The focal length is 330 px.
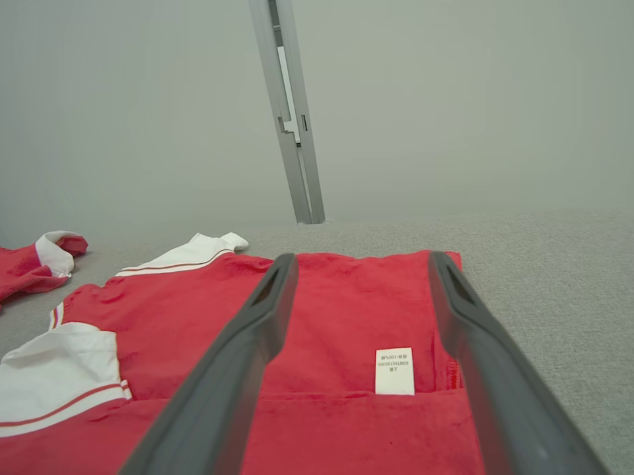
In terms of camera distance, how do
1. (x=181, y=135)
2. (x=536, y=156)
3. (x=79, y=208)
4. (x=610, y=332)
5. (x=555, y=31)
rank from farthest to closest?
(x=79, y=208) > (x=181, y=135) > (x=536, y=156) > (x=555, y=31) > (x=610, y=332)

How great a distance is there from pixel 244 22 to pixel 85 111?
45.4 cm

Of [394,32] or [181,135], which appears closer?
[394,32]

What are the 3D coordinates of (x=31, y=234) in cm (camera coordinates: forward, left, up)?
(102.6, 84.7, 0.9)

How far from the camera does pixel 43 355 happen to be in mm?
292

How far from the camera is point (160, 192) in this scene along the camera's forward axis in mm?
888

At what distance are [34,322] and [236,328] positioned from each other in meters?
0.43

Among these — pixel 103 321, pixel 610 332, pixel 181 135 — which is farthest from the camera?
pixel 181 135

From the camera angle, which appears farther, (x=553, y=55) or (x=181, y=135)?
(x=181, y=135)

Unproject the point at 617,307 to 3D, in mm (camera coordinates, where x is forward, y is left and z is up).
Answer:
(257, -265, -62)

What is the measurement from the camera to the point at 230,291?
36.2 cm

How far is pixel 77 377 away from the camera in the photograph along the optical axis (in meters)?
0.27

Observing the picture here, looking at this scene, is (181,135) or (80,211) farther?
(80,211)

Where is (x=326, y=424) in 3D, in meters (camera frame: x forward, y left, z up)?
(0.208, -0.006, -0.120)

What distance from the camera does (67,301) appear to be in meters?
0.37

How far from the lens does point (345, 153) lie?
75.1cm

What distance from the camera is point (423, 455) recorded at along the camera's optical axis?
177mm

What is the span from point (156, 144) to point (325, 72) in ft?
1.47

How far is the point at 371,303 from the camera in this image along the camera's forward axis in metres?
0.30

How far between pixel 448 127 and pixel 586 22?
0.31 m

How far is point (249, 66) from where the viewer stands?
0.71 metres

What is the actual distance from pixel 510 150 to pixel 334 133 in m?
0.39

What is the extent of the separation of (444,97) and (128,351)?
685mm
